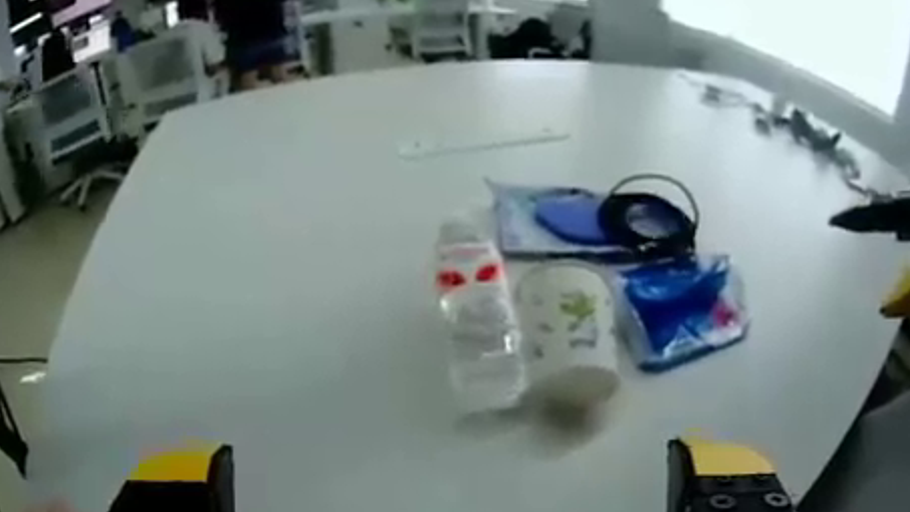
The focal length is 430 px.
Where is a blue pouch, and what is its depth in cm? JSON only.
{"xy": [684, 310], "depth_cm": 31.6}
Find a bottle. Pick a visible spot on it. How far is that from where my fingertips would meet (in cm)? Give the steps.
Where the fingertips would meet: at (429, 432), depth ≈ 12.4 cm
Bottle: at (487, 364), depth ≈ 26.1 cm
Forward = object depth − fingertip depth = 26.1 − 12.4 = 13.7 cm
Right of the fingertips ≈ 3.3 cm
Down from the fingertips ≈ 1.0 cm
Distance = √(forward² + right² + down²) = √(13.7² + 3.3² + 1.0²) = 14.1 cm
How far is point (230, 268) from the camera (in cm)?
38.1
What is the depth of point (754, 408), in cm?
24.9
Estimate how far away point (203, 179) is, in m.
0.54
